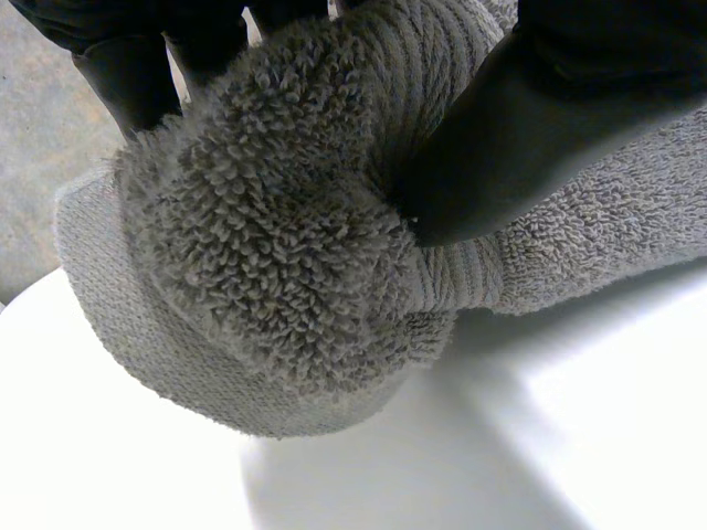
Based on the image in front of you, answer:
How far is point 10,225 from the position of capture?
573 mm

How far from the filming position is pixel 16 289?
60.0 centimetres

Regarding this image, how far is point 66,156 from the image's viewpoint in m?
0.568

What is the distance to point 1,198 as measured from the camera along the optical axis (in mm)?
557

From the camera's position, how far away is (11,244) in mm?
581

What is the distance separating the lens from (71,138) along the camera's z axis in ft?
1.844

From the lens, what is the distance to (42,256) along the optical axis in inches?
23.65

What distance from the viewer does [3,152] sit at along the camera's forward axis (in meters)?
0.541

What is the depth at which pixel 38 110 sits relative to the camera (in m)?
0.539
